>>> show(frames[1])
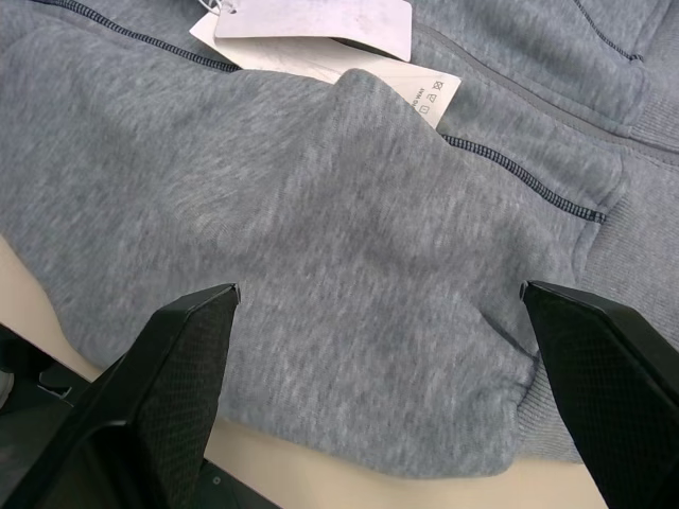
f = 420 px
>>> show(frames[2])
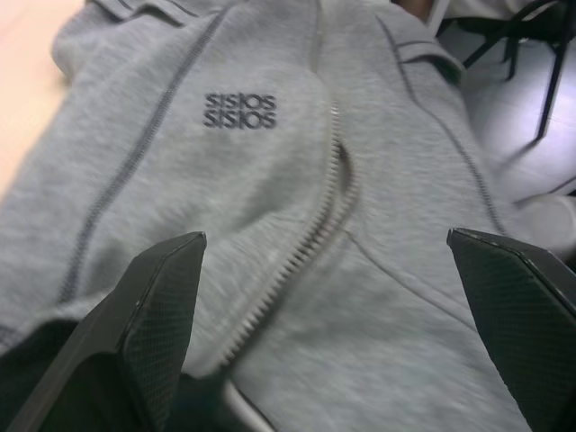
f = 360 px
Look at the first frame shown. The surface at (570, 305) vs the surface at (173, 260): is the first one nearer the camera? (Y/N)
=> Y
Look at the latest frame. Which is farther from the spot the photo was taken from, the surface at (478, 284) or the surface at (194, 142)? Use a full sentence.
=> Of the surface at (478, 284) and the surface at (194, 142), the one sitting further away is the surface at (194, 142).
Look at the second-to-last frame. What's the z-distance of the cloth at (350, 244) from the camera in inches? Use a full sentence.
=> Measured from the camera, the cloth at (350, 244) is 6.3 in away.
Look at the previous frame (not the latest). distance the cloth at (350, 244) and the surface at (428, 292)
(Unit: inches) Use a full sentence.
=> In the real scene, the cloth at (350, 244) and the surface at (428, 292) are separated by 1.4 in, point to point.
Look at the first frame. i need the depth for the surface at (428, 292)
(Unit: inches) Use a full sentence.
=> The z-distance from the camera to the surface at (428, 292) is 6.3 in.
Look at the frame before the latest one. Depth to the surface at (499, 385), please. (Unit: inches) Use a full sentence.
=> The camera is separated from the surface at (499, 385) by 6.1 in.
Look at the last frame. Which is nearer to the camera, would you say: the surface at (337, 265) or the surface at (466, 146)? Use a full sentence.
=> Comparing how far the surface at (337, 265) and the surface at (466, 146) are from the camera, the nearer is the surface at (337, 265).
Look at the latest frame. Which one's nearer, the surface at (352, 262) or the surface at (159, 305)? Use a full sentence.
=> Comparing the surface at (352, 262) and the surface at (159, 305), the smaller distance from the camera belongs to the surface at (159, 305).
